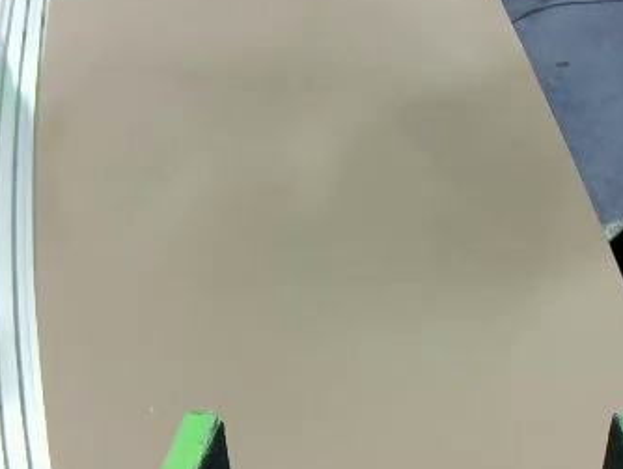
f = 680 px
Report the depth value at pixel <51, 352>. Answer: 24.1 inches.
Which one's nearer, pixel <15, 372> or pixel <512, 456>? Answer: Pixel <512, 456>.
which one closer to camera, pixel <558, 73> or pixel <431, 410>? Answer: Pixel <431, 410>.
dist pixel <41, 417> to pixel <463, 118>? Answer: 23.3 inches.
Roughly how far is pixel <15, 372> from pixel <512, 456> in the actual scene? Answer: 22.0 inches.
